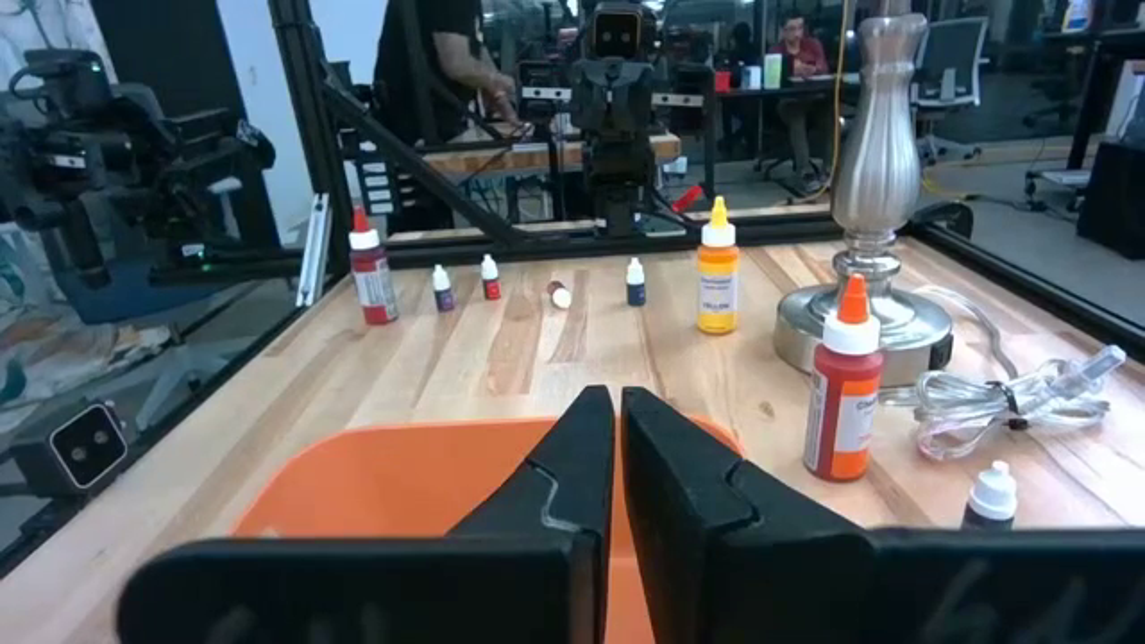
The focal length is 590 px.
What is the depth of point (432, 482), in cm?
28.2
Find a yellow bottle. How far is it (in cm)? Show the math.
Location: (718, 240)
Edge pixels: (718, 197), (718, 333)
Size in pixels = 333 - 197 = 136 px
Actual size ~ 11.8 cm
Distance from the camera = focal length * actual size / size in pixels = 590 * 11.8 / 136 = 51.2 cm
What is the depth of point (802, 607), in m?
0.04
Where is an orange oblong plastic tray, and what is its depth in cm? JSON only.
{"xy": [387, 482], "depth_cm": 28.2}
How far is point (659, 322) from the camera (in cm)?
55.5
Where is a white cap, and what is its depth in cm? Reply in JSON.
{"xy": [995, 485], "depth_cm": 26.6}
